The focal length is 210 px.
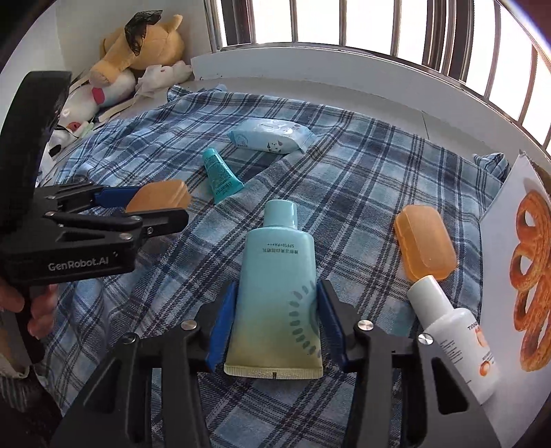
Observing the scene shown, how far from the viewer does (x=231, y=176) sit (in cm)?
17.4

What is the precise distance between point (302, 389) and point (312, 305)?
50 millimetres

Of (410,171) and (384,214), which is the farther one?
(410,171)

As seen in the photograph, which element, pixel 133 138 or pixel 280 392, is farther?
pixel 133 138

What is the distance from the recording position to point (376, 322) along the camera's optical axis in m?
0.109

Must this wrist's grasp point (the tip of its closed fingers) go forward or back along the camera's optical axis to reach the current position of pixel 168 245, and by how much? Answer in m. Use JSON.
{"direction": "forward", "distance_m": 0.023}

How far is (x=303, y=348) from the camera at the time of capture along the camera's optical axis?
0.094 m

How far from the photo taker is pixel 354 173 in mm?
189

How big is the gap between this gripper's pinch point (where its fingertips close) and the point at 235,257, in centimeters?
3.6

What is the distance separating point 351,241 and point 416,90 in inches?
15.57

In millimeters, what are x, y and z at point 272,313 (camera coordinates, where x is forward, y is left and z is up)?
(103, 1, -42)

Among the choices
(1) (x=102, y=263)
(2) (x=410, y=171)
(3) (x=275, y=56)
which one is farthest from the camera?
(3) (x=275, y=56)

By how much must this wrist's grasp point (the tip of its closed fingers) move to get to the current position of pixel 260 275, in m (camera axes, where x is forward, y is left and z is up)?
(-0.016, 0.009, 0.012)

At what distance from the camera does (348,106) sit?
11.88 inches

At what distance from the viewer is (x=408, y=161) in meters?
0.197

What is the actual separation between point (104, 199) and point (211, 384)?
0.168 m

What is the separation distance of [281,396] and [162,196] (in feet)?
0.525

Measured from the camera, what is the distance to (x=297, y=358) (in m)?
0.091

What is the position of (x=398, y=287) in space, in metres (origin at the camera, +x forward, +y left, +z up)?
(0.121, -0.083, -0.038)

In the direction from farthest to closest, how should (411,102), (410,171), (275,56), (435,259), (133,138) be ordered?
1. (275,56)
2. (411,102)
3. (133,138)
4. (410,171)
5. (435,259)

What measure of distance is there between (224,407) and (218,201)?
0.152 metres

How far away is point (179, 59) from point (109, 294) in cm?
78.7

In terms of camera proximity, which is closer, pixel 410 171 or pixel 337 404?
pixel 337 404

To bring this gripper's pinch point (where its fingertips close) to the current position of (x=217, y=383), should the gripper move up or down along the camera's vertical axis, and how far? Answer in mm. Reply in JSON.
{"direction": "down", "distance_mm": 51}

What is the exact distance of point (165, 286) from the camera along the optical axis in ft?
0.410

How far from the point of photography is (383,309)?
11.3 cm

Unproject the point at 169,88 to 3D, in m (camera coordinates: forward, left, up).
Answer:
(0.503, 0.337, 0.456)
